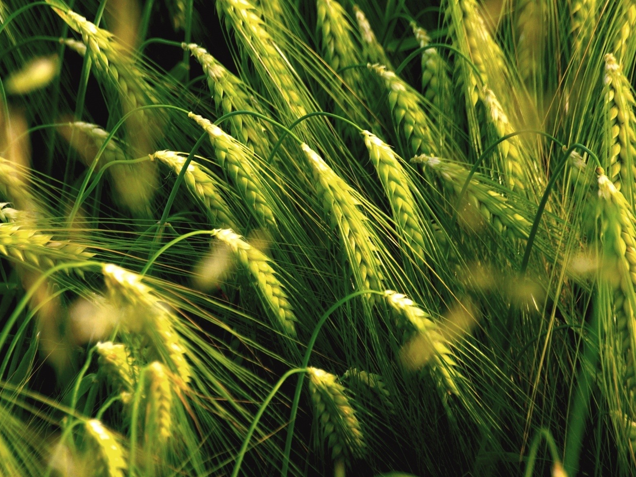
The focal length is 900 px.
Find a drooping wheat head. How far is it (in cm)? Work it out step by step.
Location: (262, 278)
Opposite edges: (228, 229), (295, 335)
Apparent size = sqrt((295 - 228)^2 + (335 - 229)^2) = 125 px
Actual size: about 6.8 cm
Distance = focal length * actual size / apparent size = 900 * 6.8 / 125 = 49.0 cm
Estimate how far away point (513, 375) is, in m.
0.50
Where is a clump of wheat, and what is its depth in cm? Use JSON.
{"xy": [23, 244], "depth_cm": 46.8}
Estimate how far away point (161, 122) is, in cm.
60.4
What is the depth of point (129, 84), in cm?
57.9
